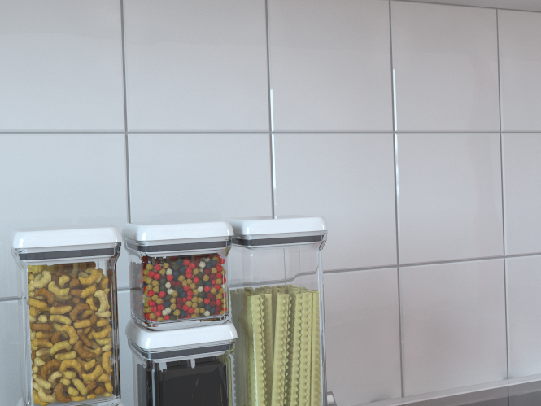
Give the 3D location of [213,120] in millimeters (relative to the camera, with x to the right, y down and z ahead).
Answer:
(-71, -103, 901)

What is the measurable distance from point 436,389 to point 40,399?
607 mm

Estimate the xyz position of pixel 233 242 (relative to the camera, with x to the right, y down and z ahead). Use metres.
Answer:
(-0.04, 0.04, 0.73)

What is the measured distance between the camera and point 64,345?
63 centimetres

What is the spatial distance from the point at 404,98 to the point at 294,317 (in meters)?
0.43

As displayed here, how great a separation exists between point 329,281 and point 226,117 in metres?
0.26

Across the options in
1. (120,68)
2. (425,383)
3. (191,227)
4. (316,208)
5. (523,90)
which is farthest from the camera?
(523,90)

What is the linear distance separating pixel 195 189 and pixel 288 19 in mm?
256

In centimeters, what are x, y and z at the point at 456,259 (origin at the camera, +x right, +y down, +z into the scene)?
(27, 8, 105)

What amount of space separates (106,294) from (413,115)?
55 centimetres

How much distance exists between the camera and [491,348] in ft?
3.51

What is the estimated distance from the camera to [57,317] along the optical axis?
0.63 metres

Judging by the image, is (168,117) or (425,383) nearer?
(168,117)

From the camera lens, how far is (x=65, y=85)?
832 mm

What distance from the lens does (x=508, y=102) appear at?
1081mm

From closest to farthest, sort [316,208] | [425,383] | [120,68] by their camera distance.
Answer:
[120,68] → [316,208] → [425,383]

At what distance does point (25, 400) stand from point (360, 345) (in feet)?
1.60

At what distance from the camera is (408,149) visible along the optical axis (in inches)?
39.9

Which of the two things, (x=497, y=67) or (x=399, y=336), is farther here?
(x=497, y=67)

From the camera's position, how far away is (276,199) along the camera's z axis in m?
0.93

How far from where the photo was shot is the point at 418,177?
1019 millimetres

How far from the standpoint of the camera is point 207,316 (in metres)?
0.68

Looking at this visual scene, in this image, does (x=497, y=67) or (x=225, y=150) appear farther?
(x=497, y=67)
